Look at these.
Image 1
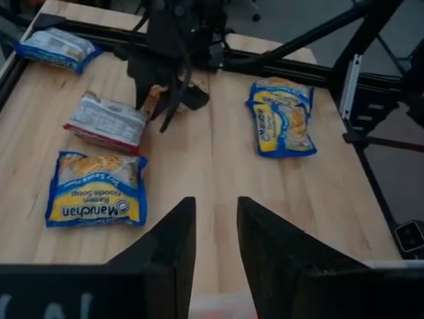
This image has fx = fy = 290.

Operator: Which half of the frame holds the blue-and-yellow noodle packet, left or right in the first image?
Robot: left
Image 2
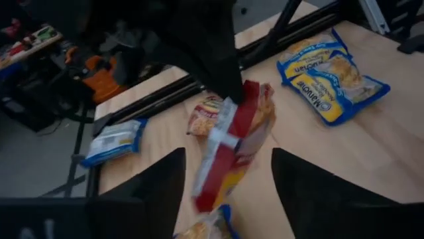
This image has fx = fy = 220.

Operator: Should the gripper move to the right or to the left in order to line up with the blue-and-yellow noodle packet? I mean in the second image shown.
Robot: right
